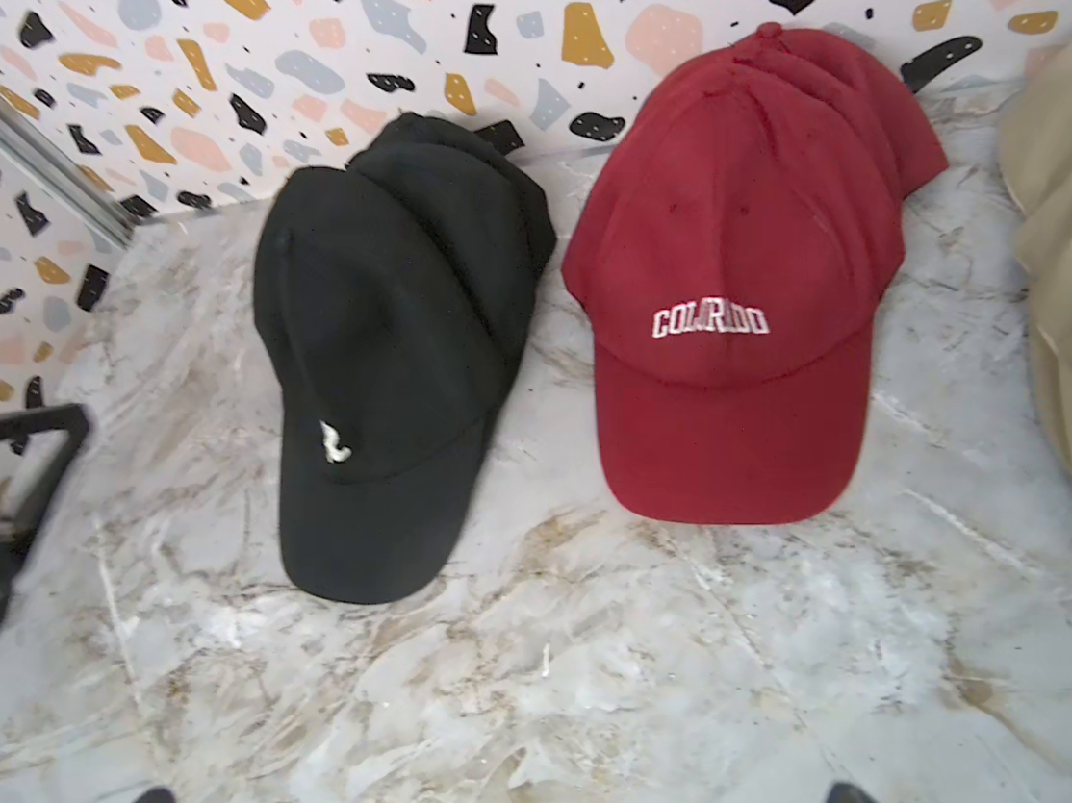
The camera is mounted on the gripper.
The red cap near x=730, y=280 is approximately 19.0 cm in width.
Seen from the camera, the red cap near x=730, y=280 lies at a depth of 36.9 cm.
